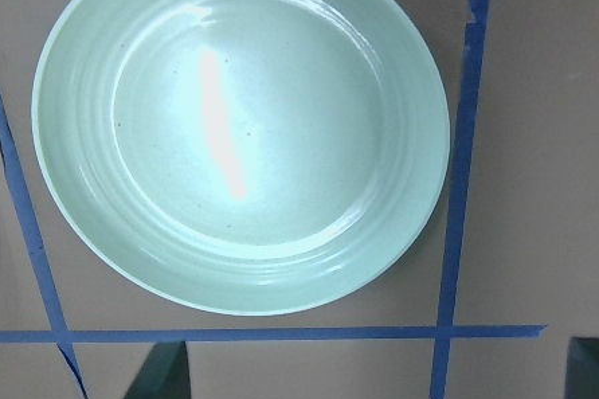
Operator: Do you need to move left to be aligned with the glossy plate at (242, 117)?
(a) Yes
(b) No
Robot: a
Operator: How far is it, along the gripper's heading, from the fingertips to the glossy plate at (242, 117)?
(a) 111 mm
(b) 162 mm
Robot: b
